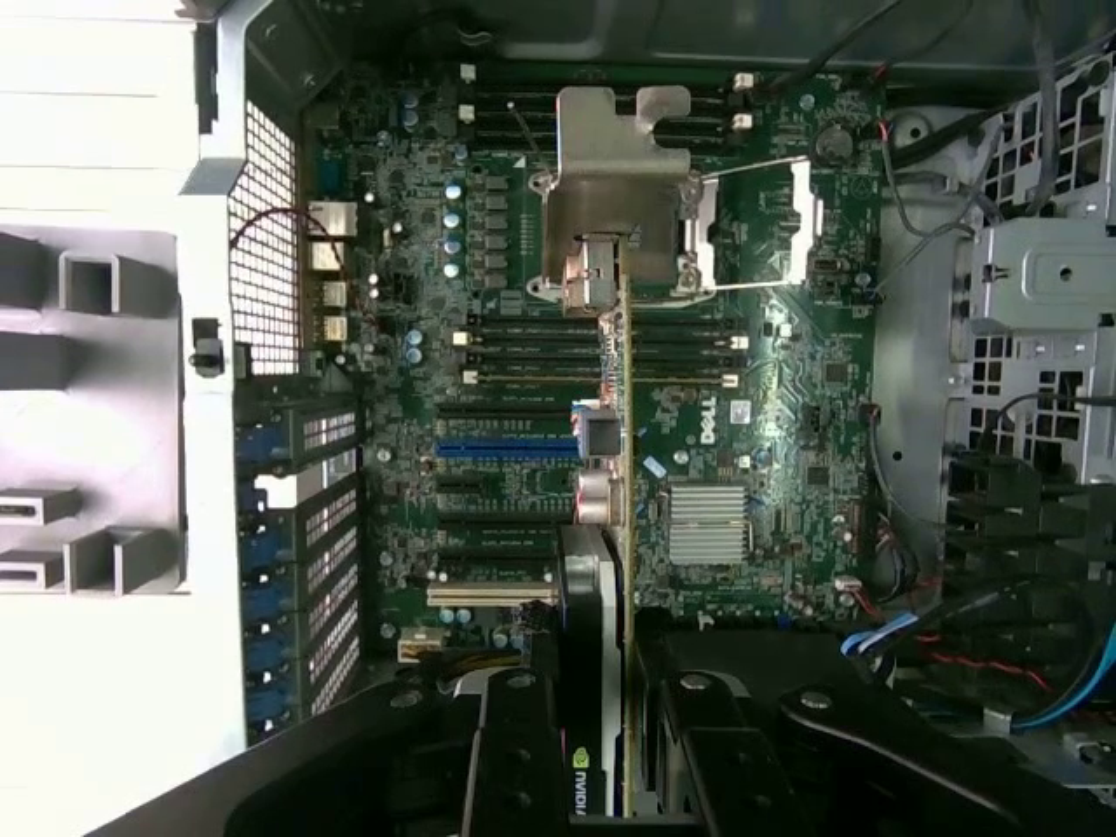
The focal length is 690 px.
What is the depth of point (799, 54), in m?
0.355
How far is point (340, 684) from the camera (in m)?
0.337
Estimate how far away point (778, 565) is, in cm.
39.0
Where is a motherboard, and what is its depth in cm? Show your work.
Position in the image: (431, 161)
Opposite edges: (342, 365), (871, 353)
Apparent size = √((871 − 342)² + (365 − 353)²) = 529 px
True size ≈ 29.2 cm
Depth = focal length × true size / apparent size = 690 × 29.2 / 529 = 38.1 cm
